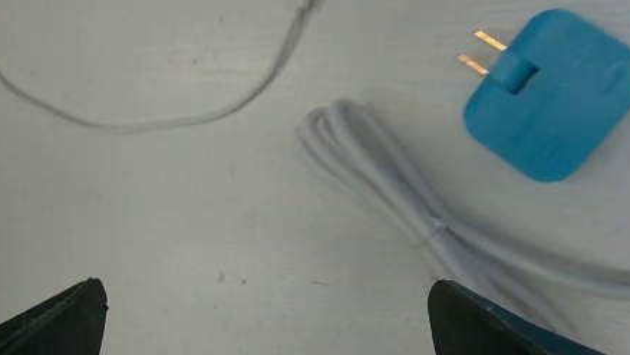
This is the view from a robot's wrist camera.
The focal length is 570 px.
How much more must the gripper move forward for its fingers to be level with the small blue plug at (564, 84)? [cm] ~11.7 centimetres.
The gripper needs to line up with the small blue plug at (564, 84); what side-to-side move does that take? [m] 0.126 metres to the right.
